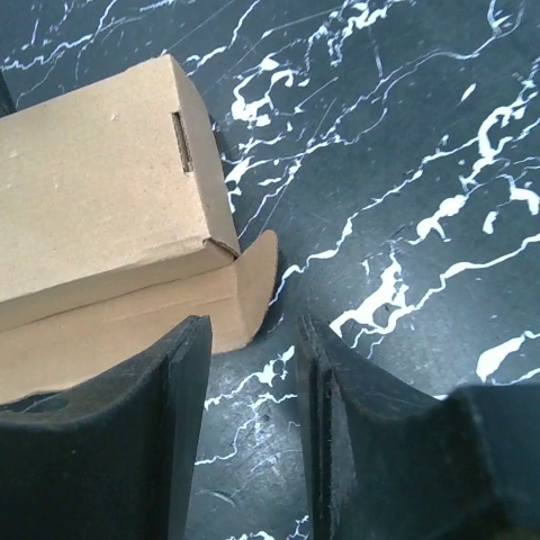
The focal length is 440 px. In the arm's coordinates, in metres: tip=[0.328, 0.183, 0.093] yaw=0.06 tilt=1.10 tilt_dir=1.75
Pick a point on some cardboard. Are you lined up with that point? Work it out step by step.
Cardboard: pixel (82, 199)
Where the gripper would land, going straight down: (287, 337)
Offset right in the picture ≈ -0.083 m
Offset up in the picture ≈ 0.058 m
Picture right, in the arm's axes = (cos(yaw), sin(yaw)) = (cos(0.06), sin(0.06)) = (0.998, 0.060)
Picture up, in the arm's axes = (-sin(yaw), cos(yaw)) = (-0.060, 0.998)
Move = offset right * picture right + offset up * picture up = -0.083 * (0.998, 0.060) + 0.058 * (-0.060, 0.998) = (-0.086, 0.053) m
Goal = tip + move = (0.328, 0.183) + (-0.086, 0.053) = (0.242, 0.236) m
Distance to move = sqrt((-0.086)^2 + 0.053^2) = 0.101 m
Lined up (within 0.02 m)? 0.101 >= 0.02, so no
